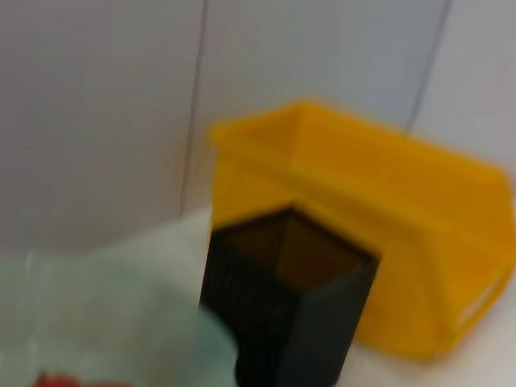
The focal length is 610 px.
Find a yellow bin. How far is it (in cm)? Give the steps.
Pixel: (427, 207)
Opposite edges: (215, 180), (507, 282)
Apparent size = √((507 - 215)² + (282 - 180)²) = 309 px
True size ≈ 23.9 cm
Depth = focal length · true size / apparent size = 610 · 23.9 / 309 = 47.2 cm
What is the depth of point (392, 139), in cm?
51.2
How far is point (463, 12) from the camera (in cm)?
73.2
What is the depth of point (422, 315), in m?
0.402
